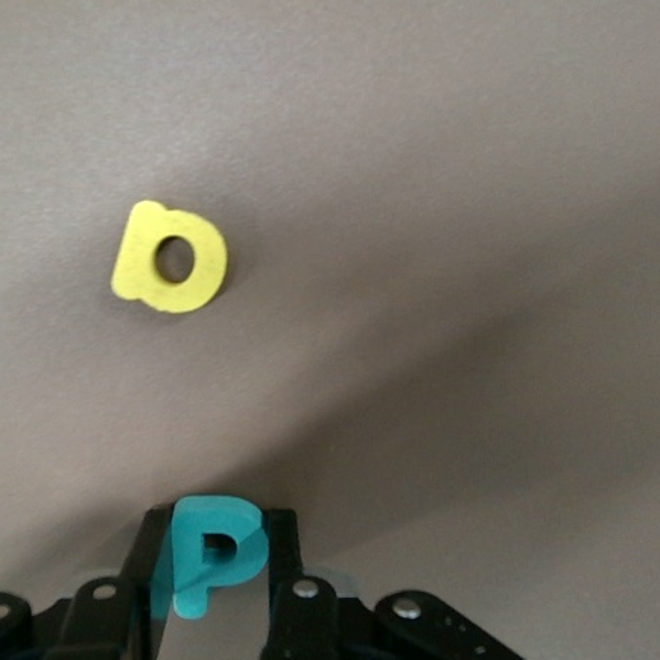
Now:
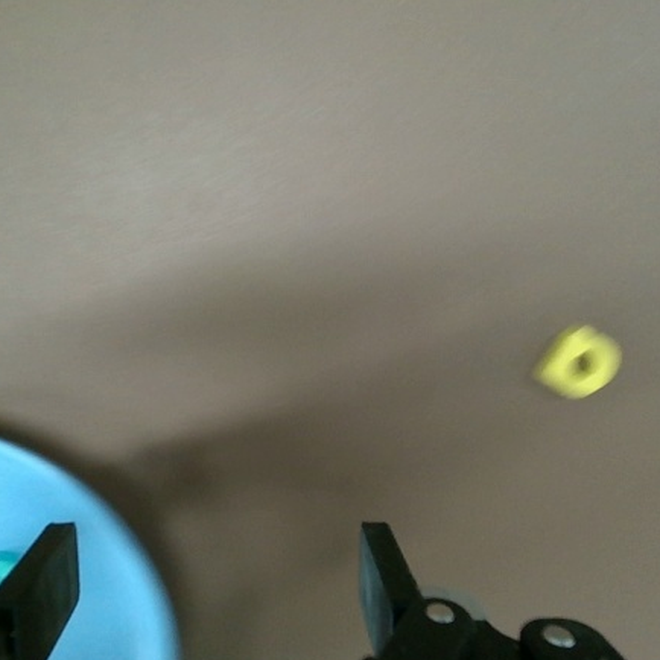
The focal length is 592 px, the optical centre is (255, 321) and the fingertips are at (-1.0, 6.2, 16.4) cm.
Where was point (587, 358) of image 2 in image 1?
[188, 248]
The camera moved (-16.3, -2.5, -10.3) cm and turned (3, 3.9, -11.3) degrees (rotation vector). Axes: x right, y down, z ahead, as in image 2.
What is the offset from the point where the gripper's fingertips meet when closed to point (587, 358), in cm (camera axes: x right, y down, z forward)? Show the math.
Same point in image 1: (188, 248)
Lens distortion: small
Without the rotation = (188, 248) rotated by (-3, -3.9, 11.3) degrees = (160, 263)
Parallax in x = 160 − 587 = -427 px
Pixels from centre = 160 − 255 = -95 px
Depth = (focal length × move right − pixels from centre × move ahead) ÷ parallax = (592 × (-16.3) − (-95) × (-10.3)) ÷ (-427) = (-9649.6 − 978.5) ÷ (-427) = -10628.1 ÷ (-427) = 24.9 cm
Right of the camera ≈ 14.2 cm
Down from the camera ≈ 1.6 cm
Offset = (right, down, depth) − fingertips = (14.2, 1.6, 24.9) − (-1.0, 6.2, 16.4) = (15.2, -4.6, 8.5) cm
Is that point where the fingertips would close? no
